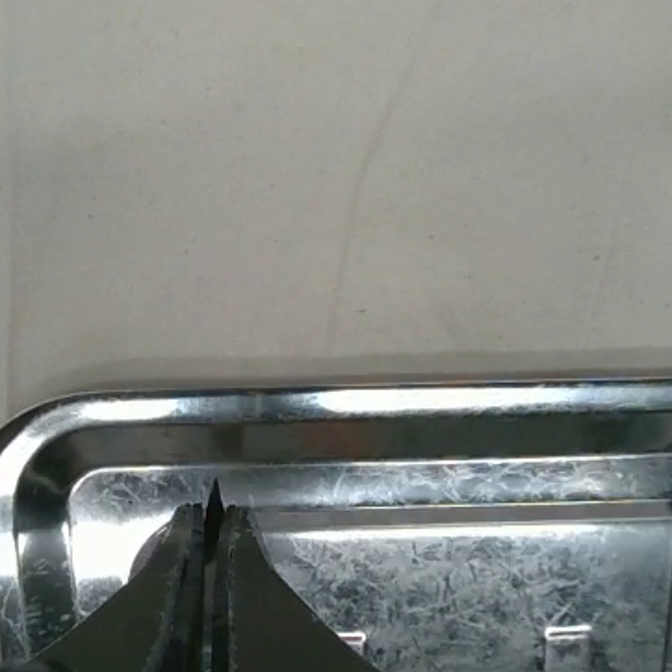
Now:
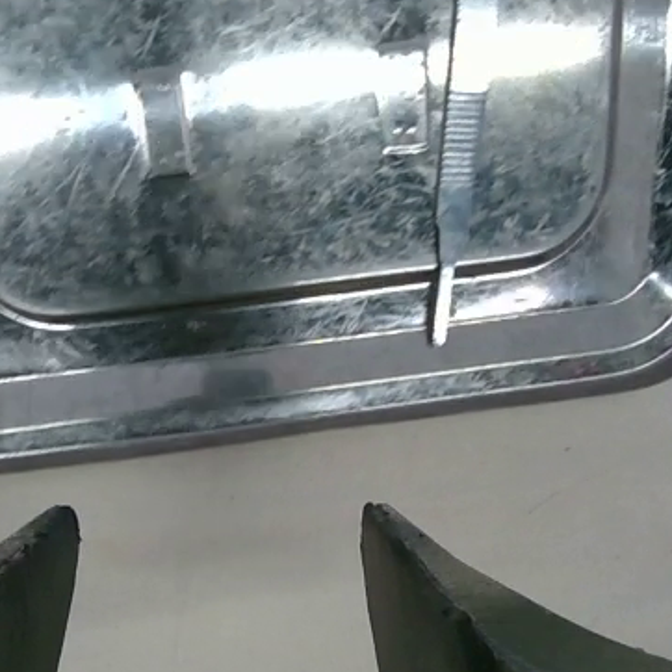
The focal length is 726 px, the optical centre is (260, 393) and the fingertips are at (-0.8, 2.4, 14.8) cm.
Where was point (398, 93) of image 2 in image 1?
[562, 666]
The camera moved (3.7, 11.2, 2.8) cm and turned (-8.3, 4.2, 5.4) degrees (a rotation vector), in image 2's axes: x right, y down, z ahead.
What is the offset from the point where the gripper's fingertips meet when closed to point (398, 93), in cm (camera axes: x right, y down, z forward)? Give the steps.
Match in image 1: (562, 666)
Lens distortion: small
Corrected for the turn = (562, 666) rotated by (8.3, -4.2, -5.4) degrees = (509, 521)
Disparity in y = 521 − 93 = 428 px
Pixels from centre = 521 − 393 = 128 px
Depth = (focal length × move down − pixels from centre × move ahead) ÷ disparity = (726 × 11.2 − 128 × 2.8) ÷ 428 = (8131.2 − 358.4) ÷ 428 = 7772.8 ÷ 428 = 18.2 cm
Right of the camera = (x − centre x) × depth ÷ focal length = (398 − 260) × 18.2 ÷ 726 = 3.5 cm
Down from the camera = (y − centre y) × depth ÷ focal length = (93 − 393) × 18.2 ÷ 726 = -7.5 cm
Offset = (right, down, depth) − fingertips = (3.5, -7.5, 18.2) − (-0.8, 2.4, 14.8) = (4.3, -9.9, 3.4) cm
Would the fingertips close on that exact spot? no
